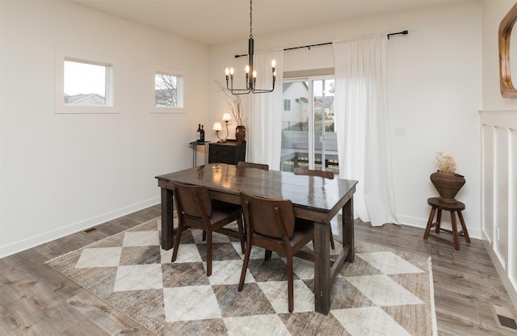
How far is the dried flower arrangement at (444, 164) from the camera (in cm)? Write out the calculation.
Edge pixels: (434, 162), (455, 162)
Real size ≈ 25.6 cm
Size in the image = 455 − 434 = 21 px
Focal length ≈ 280 px
Distance = focal length × real size / size in the image = 280 × 25.6 / 21 = 341.3 cm
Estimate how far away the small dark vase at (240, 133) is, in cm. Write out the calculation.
Edge pixels: (240, 125), (240, 142)
Real size ≈ 29.9 cm
Size in the image = 142 − 125 = 17 px
Distance = focal length × real size / size in the image = 280 × 29.9 / 17 = 492.5 cm
